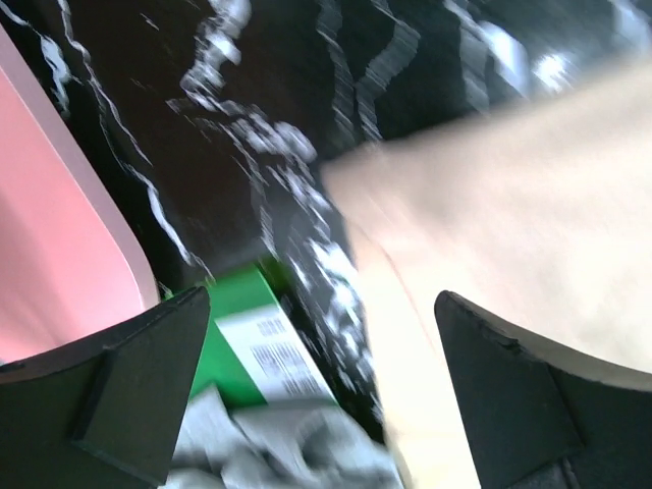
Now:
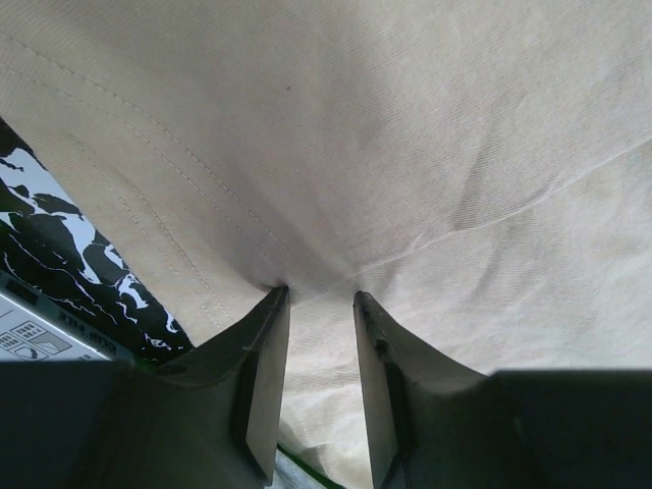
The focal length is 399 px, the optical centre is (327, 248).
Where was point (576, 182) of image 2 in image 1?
out of view
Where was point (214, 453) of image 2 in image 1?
on the gripper
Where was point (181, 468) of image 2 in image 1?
on the gripper
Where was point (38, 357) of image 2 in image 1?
[276, 371]
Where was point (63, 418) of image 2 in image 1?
on the gripper
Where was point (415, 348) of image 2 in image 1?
on the gripper
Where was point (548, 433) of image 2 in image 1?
on the gripper
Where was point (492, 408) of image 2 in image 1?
on the gripper
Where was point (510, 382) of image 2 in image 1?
on the gripper
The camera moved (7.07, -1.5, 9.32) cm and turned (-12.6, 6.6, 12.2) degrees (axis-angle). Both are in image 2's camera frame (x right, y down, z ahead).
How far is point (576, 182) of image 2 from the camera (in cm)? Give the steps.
Match in image 1: out of view, so can't triangulate
Depth by eye: about 12.0 cm
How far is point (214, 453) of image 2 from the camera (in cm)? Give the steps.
Match in image 1: it moves with the camera, so can't triangulate
Depth by eye: about 5.2 cm
